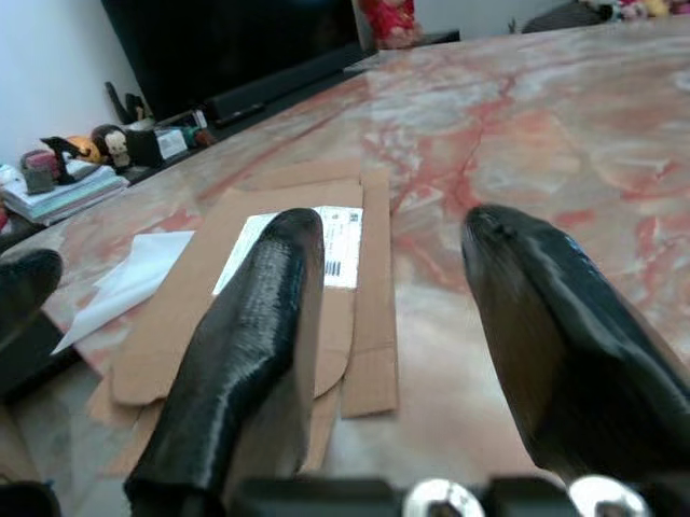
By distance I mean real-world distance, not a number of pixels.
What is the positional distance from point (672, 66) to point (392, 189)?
0.359 metres

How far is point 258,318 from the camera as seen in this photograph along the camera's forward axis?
0.194ft

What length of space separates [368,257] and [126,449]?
174mm

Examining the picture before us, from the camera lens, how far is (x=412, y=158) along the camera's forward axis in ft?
1.397

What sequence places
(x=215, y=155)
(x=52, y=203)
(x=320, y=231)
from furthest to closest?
1. (x=52, y=203)
2. (x=215, y=155)
3. (x=320, y=231)

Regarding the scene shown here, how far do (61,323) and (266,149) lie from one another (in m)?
0.338

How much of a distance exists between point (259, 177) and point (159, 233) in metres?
0.124

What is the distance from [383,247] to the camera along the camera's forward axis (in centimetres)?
30.3

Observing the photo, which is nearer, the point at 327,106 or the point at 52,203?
the point at 327,106

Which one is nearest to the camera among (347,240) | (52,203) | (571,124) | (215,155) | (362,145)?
(347,240)

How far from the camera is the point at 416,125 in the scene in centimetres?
50.7

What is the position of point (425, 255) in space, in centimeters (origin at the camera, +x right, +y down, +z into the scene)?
(5.8, 0.3, 28.5)

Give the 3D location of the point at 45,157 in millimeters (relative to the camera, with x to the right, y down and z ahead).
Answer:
(-717, -232, 1096)

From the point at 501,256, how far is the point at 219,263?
0.873 feet

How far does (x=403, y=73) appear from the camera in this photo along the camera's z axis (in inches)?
29.89

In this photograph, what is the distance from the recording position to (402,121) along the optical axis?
0.537 meters

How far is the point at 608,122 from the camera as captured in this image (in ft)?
1.274

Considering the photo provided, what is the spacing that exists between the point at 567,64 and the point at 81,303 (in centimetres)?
62.3

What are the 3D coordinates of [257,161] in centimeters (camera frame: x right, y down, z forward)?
(-9.8, -11.3, 55.1)

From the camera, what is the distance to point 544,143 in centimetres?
38.2

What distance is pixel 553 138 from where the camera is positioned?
38.6 cm

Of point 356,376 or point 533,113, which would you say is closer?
point 356,376

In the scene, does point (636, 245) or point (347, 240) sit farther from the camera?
point (347, 240)
